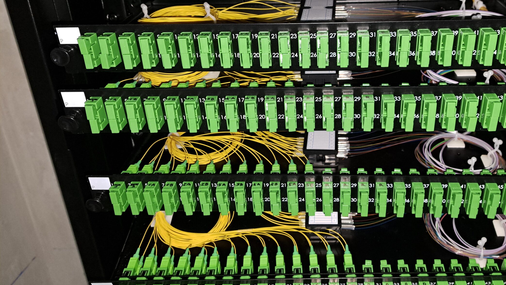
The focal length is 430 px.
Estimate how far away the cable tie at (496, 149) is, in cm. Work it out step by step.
Opposite edges: (500, 139), (493, 158)
Real size ≈ 2.2 cm
Size in pixels = √((500 - 493)² + (158 - 139)²) = 20 px
Depth = focal length × real size / size in pixels = 430 × 2.2 / 20 = 47.3 cm
